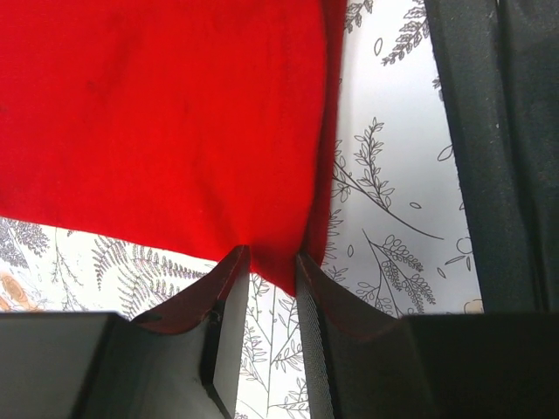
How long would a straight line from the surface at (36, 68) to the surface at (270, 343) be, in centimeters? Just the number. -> 18.8
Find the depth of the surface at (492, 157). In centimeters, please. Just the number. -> 11.4
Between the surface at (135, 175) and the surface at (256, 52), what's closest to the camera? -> surface at (256, 52)
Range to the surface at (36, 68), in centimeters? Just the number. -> 17.0
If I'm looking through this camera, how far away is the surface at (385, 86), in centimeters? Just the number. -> 11.7
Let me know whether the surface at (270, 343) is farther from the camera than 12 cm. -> Yes.
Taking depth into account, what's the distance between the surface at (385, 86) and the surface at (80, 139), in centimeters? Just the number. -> 15.1
